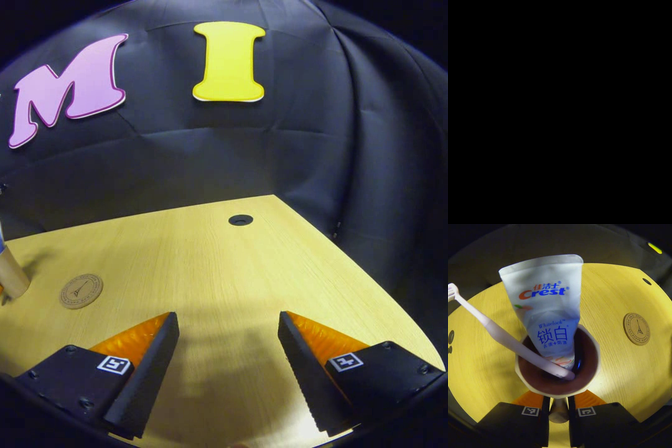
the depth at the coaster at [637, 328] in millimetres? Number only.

194

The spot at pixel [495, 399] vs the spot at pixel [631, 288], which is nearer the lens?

spot at pixel [495, 399]

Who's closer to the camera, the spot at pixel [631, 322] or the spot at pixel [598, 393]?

spot at pixel [598, 393]

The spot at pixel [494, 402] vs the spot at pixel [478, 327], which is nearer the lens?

spot at pixel [494, 402]

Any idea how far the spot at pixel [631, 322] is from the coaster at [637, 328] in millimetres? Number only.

24

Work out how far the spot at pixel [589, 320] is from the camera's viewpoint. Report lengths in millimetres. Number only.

199

